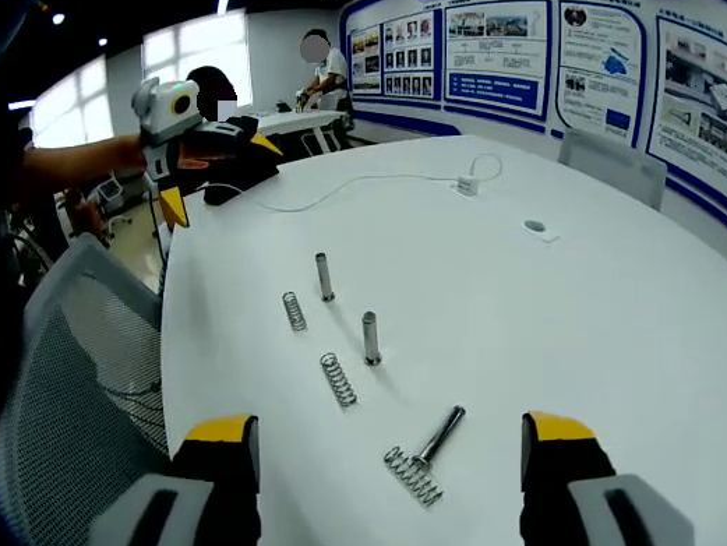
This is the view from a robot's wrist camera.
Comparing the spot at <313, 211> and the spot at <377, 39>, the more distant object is the spot at <377, 39>.
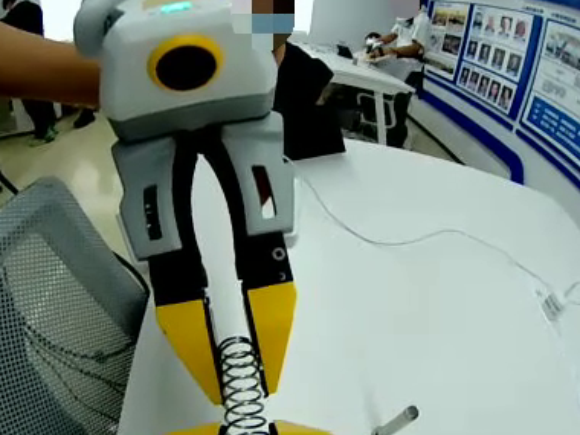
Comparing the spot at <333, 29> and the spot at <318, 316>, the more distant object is the spot at <333, 29>.
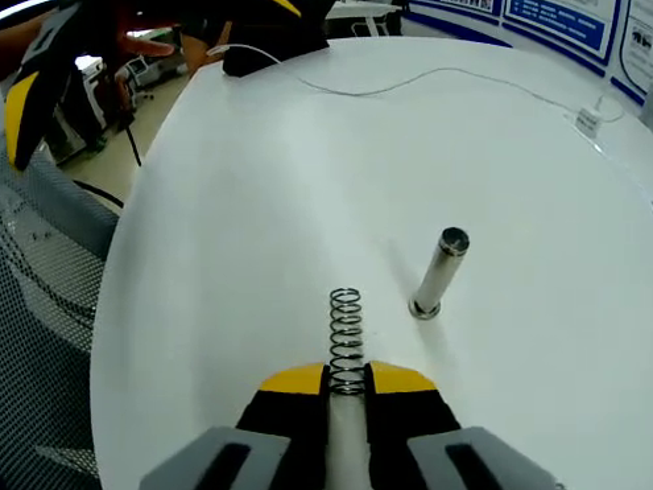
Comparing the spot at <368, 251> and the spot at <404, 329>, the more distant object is the spot at <368, 251>.
